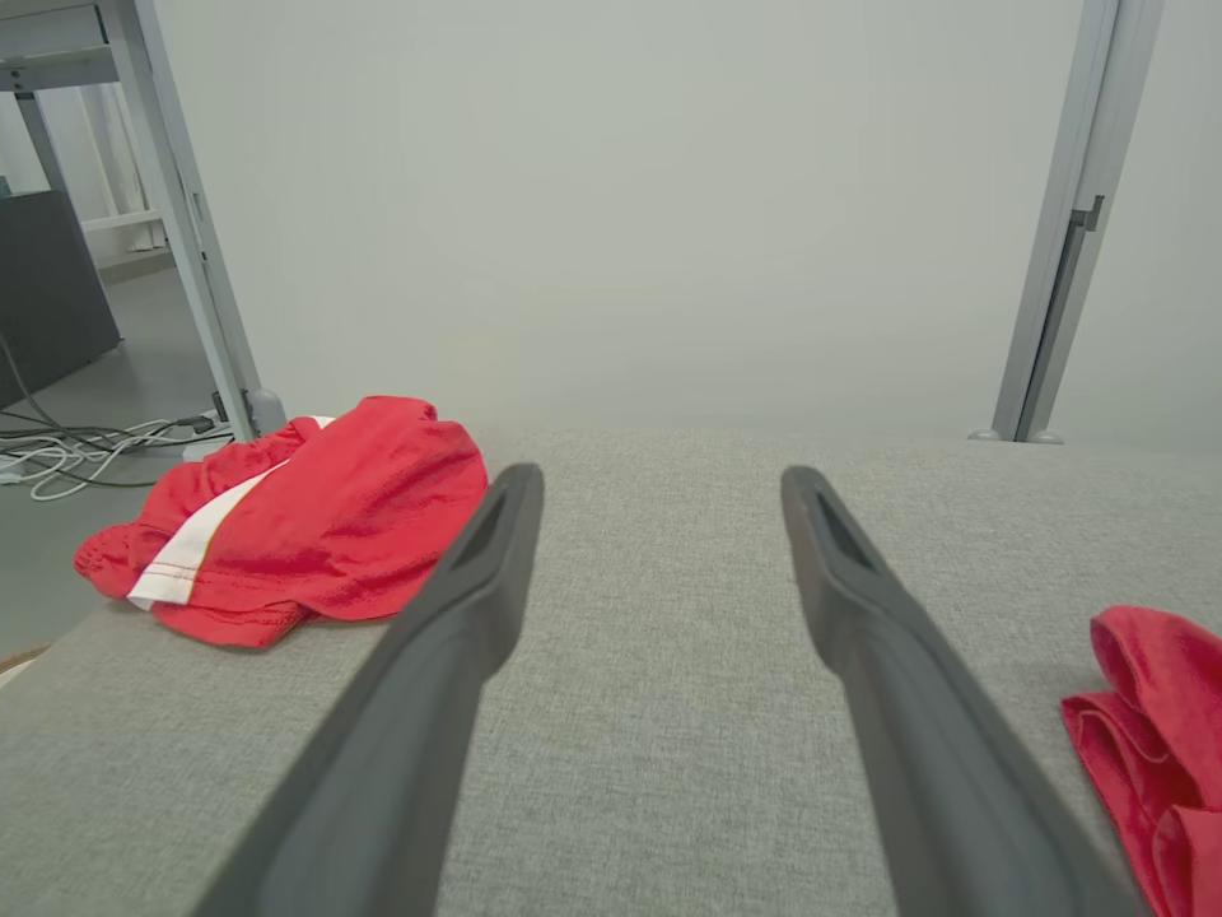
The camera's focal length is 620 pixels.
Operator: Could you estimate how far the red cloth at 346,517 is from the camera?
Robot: ~0.299m.
